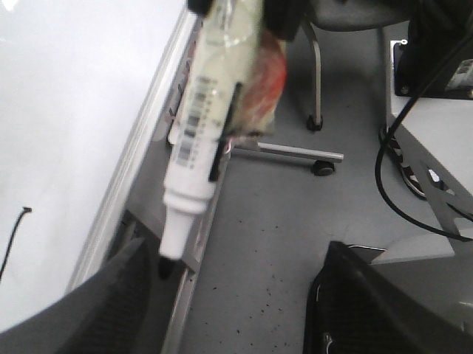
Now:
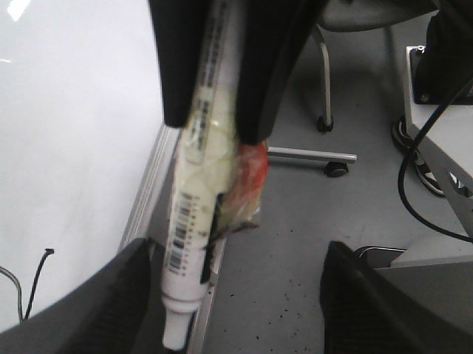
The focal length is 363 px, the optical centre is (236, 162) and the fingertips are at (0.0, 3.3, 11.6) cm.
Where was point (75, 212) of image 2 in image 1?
[54, 174]
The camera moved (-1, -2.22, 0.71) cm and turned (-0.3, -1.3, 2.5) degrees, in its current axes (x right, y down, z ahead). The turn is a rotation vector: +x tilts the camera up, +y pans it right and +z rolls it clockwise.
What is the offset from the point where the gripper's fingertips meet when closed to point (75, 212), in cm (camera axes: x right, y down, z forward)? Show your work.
In image 1: (54, 174)
Lens distortion: small
Without the rotation = (54, 174) rotated by (0.3, 1.3, -2.5) degrees = (65, 180)
Shift in y = 180 - 212 = -32 px
Pixels from centre = 180 - 162 = 18 px
Depth = (focal length · move down - pixels from centre · move ahead) / shift = (363 · (-2.22) - 18 · 0.71) / (-32) = (-805.86 - 12.78) / (-32) = -818.64 / (-32) = 25.6 cm
Right of the camera = (x - centre x) · depth / focal length = (75 - 236) · 25.6 / 363 = -11.4 cm
Down from the camera = (y - centre y) · depth / focal length = (212 - 162) · 25.6 / 363 = 3.5 cm
From the fingertips = (right, down, depth) - fingertips = (-11.4, 3.5, 25.6) - (0.0, 3.3, 11.6) = (-11.4, 0.2, 14.0) cm
Is that point where the fingertips would close? no
